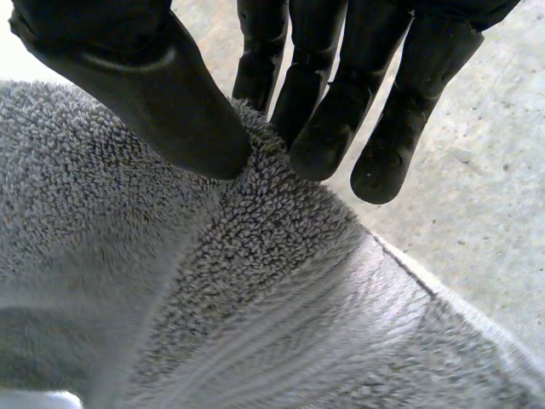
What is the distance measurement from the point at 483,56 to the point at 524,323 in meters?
0.474

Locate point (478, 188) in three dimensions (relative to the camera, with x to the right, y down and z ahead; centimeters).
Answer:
(37.3, -2.3, 59.5)

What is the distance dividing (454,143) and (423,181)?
0.088 m

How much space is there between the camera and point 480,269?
22.92 inches

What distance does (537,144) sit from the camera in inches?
22.54

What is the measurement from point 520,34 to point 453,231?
0.372m

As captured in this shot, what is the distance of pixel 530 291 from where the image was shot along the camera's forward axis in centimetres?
55.8

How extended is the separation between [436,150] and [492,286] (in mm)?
258

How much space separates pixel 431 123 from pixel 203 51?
0.538m

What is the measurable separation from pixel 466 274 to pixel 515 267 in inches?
3.06

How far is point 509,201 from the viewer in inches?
22.76

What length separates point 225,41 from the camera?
78.4 cm

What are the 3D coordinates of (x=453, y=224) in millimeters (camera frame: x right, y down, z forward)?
(332, 41, 601)

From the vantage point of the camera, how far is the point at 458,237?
23.51 inches

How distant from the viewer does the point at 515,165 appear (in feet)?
1.903

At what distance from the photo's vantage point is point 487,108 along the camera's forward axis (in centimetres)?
60.1

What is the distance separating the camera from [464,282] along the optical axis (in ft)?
1.927

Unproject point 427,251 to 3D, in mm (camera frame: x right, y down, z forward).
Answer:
(289, 91, 610)
